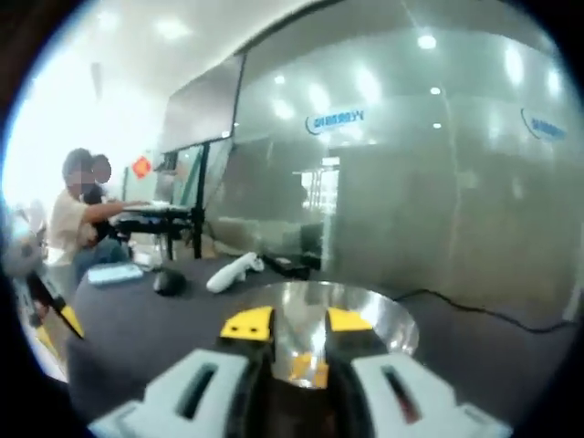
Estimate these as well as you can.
need distance point (179, 337) to point (448, 302)
Answer in inches.
22.6 inches

Is distance camera to point (269, 57) smaller than 20 inches? Yes or no?
no

Relative to the camera, is point (411, 162) nearer than point (179, 337)? Yes or no?
no

Point (448, 302) — depth? Answer in inches.
13.5 inches

what depth is point (349, 157) at
Answer in inches.
23.8 inches

What's the distance from my viewpoint to point (294, 143)? Answer in inches.
29.3 inches

